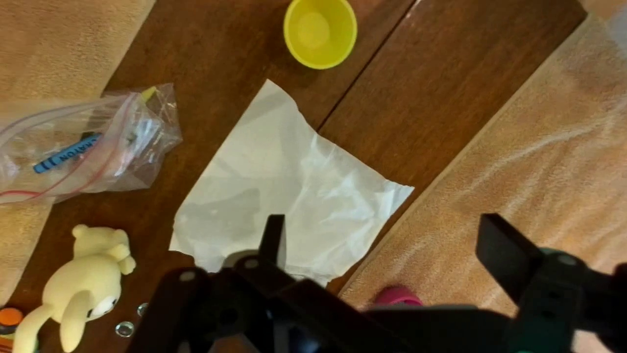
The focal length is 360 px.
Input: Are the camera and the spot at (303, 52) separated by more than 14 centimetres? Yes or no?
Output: Yes.
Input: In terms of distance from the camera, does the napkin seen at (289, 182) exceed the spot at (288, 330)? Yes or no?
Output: Yes.
